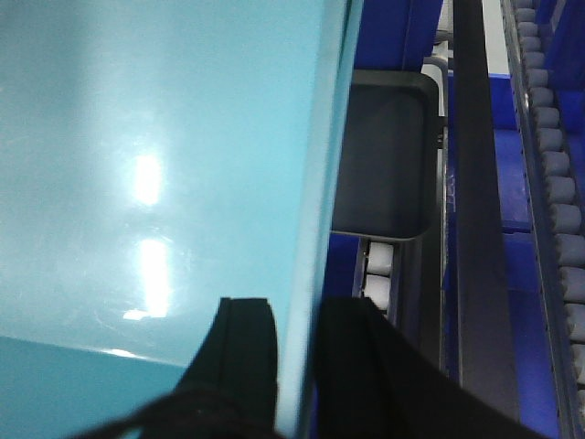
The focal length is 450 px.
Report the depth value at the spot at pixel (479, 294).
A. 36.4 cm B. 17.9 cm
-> A
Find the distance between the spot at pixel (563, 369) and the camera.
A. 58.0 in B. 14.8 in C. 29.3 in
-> B
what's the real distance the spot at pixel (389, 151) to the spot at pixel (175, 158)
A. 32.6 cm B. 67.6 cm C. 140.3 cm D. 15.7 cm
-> A
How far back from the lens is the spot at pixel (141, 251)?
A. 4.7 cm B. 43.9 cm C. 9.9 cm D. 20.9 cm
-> D
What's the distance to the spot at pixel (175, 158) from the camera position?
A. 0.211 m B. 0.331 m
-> A
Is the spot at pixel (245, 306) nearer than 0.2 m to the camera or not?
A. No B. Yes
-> B
